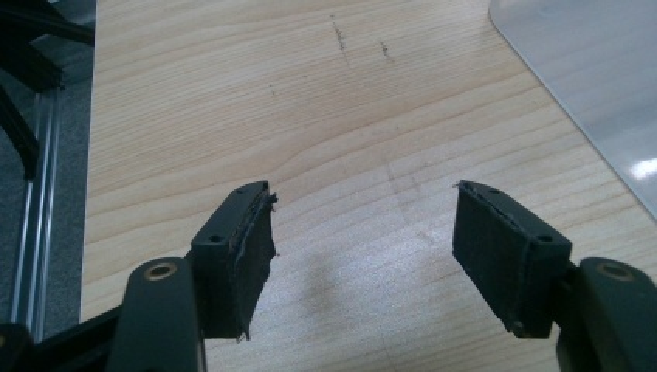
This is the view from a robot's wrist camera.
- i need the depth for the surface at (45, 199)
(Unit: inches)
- approx. 36.4 inches
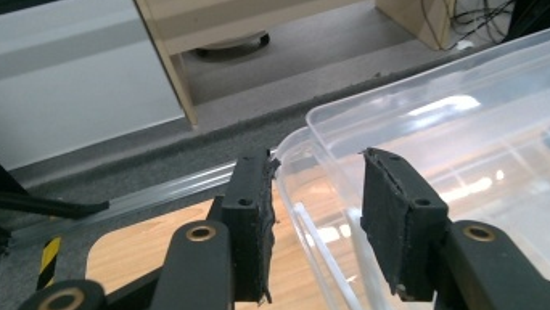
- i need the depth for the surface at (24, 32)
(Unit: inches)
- approx. 40.9 inches
